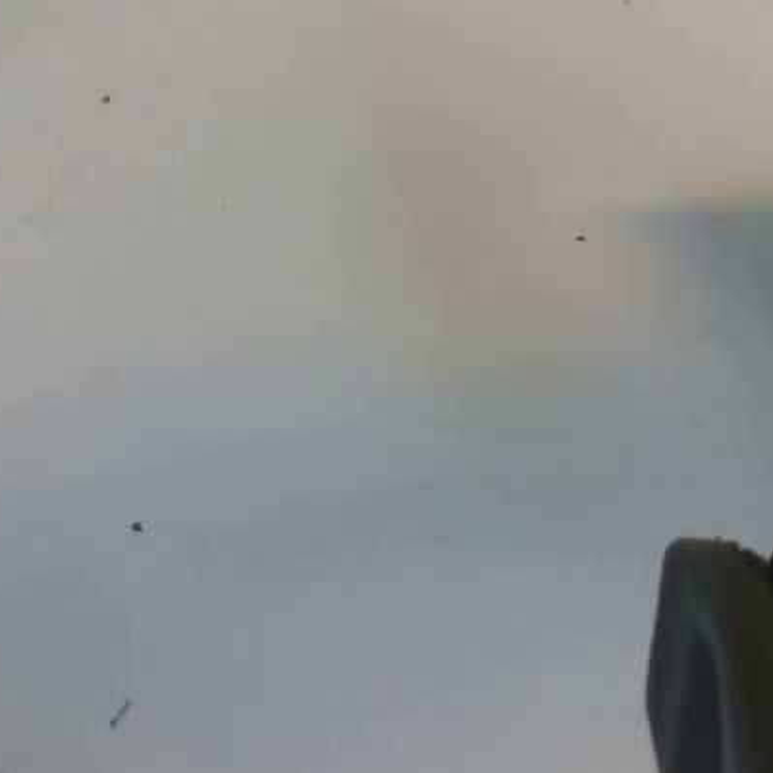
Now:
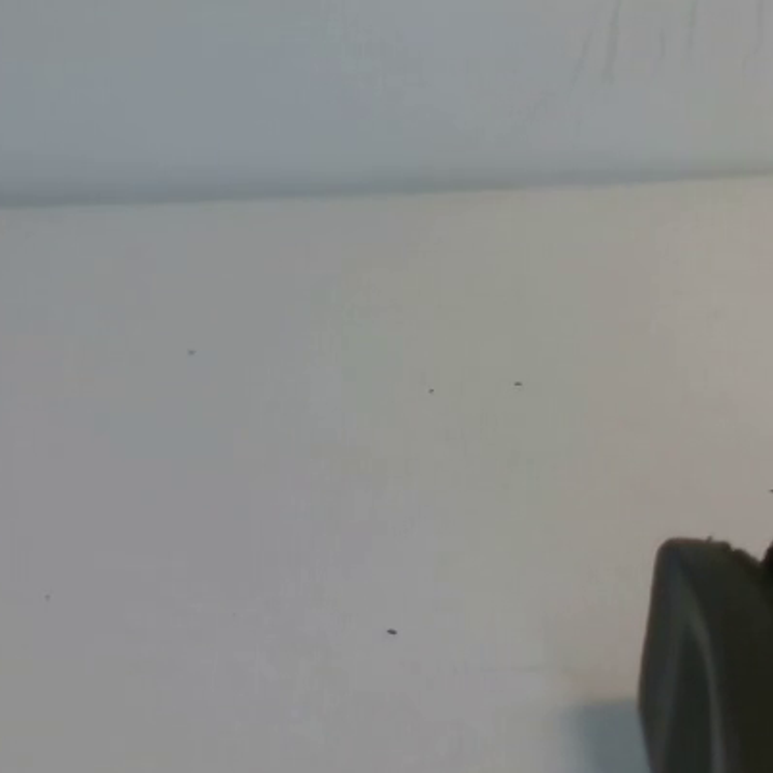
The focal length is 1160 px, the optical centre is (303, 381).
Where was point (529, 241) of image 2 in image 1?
out of view
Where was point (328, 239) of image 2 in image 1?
out of view
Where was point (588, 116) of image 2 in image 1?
out of view
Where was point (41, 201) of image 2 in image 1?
out of view
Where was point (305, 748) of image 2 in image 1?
[489, 318]
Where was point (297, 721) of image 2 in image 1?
[481, 294]
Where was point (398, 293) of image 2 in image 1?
out of view
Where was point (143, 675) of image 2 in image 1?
[321, 253]
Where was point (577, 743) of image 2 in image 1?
out of view
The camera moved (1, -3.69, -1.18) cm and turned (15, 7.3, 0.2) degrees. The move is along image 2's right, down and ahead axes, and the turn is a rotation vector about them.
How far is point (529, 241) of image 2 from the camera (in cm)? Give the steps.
In image 1: out of view, so can't triangulate
Depth by eye: about 66.4 cm
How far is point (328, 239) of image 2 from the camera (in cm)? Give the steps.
In image 1: out of view, so can't triangulate
Depth by eye: about 67.6 cm
